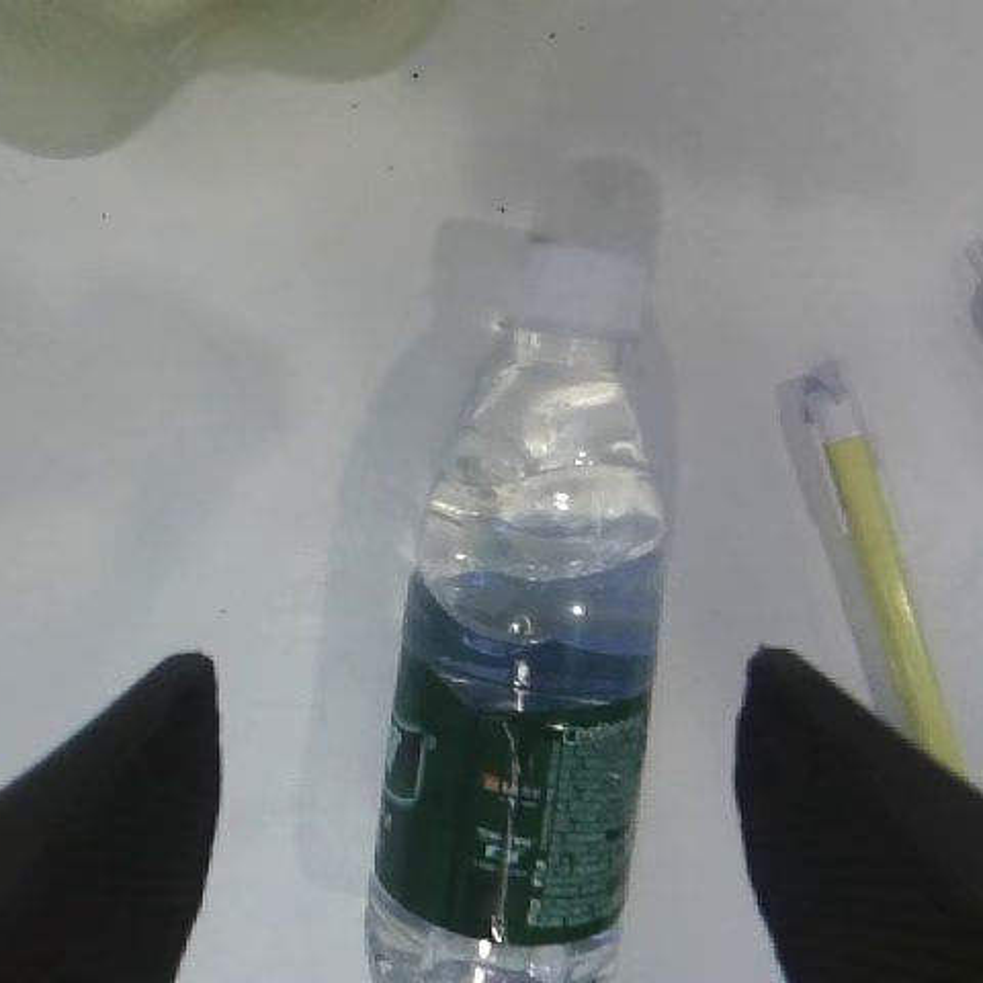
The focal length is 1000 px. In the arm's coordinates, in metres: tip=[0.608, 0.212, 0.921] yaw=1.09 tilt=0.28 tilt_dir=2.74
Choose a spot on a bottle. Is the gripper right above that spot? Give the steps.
Bottle: pixel (515, 746)
Going straight down, the gripper lands at: (481, 568)
Offset right in the image ~ 0.008 m
Offset up in the image ~ -0.037 m
Image right, in the arm's axes = (cos(yaw), sin(yaw)) = (cos(1.09), sin(1.09)) = (0.462, 0.887)
Image up, in the arm's axes = (-sin(yaw), cos(yaw)) = (-0.887, 0.462)
Move = offset right * image right + offset up * image up = 0.008 * (0.462, 0.887) + (-0.037) * (-0.887, 0.462) = (0.037, -0.010) m
Goal = tip + move = (0.608, 0.212) + (0.037, -0.010) = (0.645, 0.202) m
Distance to move = sqrt(0.037**2 + (-0.010)**2) = 0.038 m
Lined up (within 0.02 m)? 0.038 >= 0.02, so no
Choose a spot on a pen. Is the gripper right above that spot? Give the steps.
Pen: pixel (830, 400)
Going straight down, the gripper lands at: (481, 568)
Offset right in the image ~ 0.089 m
Offset up in the image ~ 0.035 m
Image right, in the arm's axes = (cos(yaw), sin(yaw)) = (cos(1.09), sin(1.09)) = (0.462, 0.887)
Image up, in the arm's axes = (-sin(yaw), cos(yaw)) = (-0.887, 0.462)
Move = offset right * image right + offset up * image up = 0.089 * (0.462, 0.887) + 0.035 * (-0.887, 0.462) = (0.010, 0.095) m
Goal = tip + move = (0.608, 0.212) + (0.010, 0.095) = (0.618, 0.307) m
Distance to move = sqrt(0.010**2 + 0.095**2) = 0.096 m
Lined up (within 0.02 m)? 0.096 >= 0.02, so no
